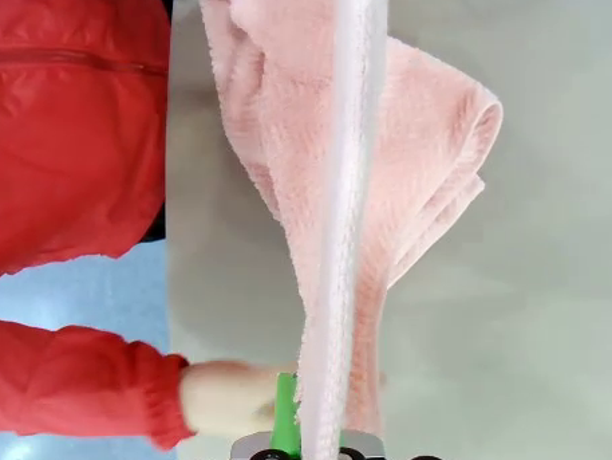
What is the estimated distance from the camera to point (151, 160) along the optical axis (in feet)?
1.792

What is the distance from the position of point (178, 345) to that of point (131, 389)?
0.688 ft

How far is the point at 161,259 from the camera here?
5.249ft

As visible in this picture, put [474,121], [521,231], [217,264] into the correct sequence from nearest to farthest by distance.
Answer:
[474,121], [521,231], [217,264]

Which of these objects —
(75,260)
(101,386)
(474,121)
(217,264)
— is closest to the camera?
(101,386)

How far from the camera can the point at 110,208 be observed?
0.522m

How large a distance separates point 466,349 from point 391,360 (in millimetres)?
78

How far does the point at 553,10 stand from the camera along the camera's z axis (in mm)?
391

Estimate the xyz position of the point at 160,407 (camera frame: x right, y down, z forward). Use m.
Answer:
(-0.116, 0.137, 0.353)

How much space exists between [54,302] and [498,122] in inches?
74.29

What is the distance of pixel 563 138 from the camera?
1.326 ft

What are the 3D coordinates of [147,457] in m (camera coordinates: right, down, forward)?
(-0.649, 0.914, 1.751)

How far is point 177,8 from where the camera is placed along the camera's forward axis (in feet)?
1.684

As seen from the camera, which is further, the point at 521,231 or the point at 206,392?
the point at 521,231

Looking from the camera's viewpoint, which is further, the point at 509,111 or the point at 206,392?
the point at 509,111

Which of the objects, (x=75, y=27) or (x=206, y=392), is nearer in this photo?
(x=206, y=392)

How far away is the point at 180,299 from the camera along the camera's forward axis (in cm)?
55.1

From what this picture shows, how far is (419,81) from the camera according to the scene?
41.7cm

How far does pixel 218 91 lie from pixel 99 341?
0.266m

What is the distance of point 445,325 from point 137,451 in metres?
1.747

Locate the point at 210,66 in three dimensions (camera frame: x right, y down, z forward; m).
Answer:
(-0.103, -0.180, 0.506)

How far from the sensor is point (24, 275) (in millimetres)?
1853

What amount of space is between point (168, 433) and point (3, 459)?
263.5 cm
